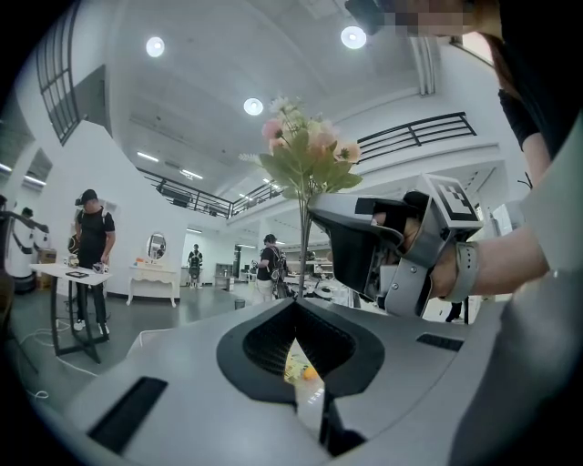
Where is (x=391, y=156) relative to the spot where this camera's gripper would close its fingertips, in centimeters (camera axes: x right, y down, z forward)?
(163.2, -132.1, 171.1)

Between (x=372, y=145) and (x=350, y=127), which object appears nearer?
(x=372, y=145)

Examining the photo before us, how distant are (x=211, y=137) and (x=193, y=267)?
488.0 centimetres

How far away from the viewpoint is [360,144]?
2532mm

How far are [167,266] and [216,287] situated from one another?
9.720 ft

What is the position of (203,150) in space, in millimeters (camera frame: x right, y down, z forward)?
(-3748, -3468, 4737)

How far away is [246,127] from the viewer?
13.264 ft

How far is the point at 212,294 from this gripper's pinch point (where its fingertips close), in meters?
4.816

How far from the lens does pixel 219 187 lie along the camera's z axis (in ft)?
22.616

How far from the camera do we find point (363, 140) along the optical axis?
244.7 centimetres

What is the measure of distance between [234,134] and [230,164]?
1.613 m

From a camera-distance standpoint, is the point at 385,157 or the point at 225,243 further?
the point at 225,243

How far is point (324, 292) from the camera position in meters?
2.468

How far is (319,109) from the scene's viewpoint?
312.0 cm

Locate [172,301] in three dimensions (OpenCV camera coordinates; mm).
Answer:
(-2506, 1461, 2164)

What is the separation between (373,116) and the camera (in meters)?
2.691

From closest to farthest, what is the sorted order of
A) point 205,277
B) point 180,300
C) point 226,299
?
point 180,300
point 226,299
point 205,277

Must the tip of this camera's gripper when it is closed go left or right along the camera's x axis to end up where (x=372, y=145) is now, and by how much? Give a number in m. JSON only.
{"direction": "right", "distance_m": 1.666}

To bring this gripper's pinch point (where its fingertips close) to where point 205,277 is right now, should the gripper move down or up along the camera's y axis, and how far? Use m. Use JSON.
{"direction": "down", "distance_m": 1.723}

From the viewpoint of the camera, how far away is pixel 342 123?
3141 mm

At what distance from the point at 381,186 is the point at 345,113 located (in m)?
2.645

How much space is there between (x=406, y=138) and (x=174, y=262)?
217.22 inches

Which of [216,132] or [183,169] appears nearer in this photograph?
[216,132]

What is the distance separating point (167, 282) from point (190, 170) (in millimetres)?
5917

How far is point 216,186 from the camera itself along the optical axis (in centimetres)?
693.1

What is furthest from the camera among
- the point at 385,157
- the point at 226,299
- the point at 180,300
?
the point at 226,299

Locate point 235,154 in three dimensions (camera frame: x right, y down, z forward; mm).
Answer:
(-2396, -3309, 5130)
